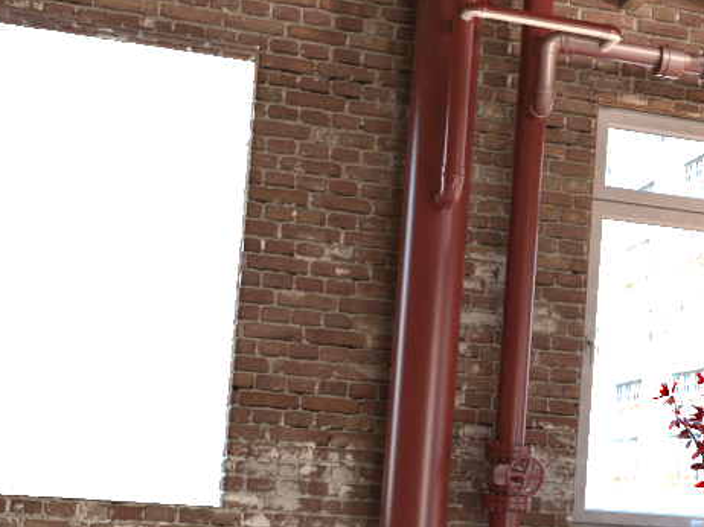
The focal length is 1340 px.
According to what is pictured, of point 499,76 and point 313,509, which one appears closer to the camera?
point 313,509

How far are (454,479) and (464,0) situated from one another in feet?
6.06

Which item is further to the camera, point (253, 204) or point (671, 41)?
point (671, 41)

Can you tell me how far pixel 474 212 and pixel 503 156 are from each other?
0.27 m

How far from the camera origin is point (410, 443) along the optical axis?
5.03 m

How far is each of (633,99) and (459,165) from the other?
1.09m

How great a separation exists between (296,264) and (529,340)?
37.9 inches

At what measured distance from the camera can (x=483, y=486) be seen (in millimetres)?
5357

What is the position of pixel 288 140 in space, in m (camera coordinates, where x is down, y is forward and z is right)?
(-0.47, 5.45, -0.24)

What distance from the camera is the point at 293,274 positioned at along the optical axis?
5366mm

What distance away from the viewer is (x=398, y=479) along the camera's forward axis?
5026 mm

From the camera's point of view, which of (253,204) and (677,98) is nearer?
(253,204)

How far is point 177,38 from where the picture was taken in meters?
5.52

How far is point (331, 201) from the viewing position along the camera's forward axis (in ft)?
17.8

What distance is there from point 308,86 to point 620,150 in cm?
136

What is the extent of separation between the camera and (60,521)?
507cm

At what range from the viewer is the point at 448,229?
17.0 ft

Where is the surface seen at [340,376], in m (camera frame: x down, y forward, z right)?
(0.45, 5.33, -0.04)

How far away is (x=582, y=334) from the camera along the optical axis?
5.53m

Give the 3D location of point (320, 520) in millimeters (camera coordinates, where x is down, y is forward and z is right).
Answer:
(999, 5228, -122)

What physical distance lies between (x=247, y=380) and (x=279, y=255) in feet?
1.66
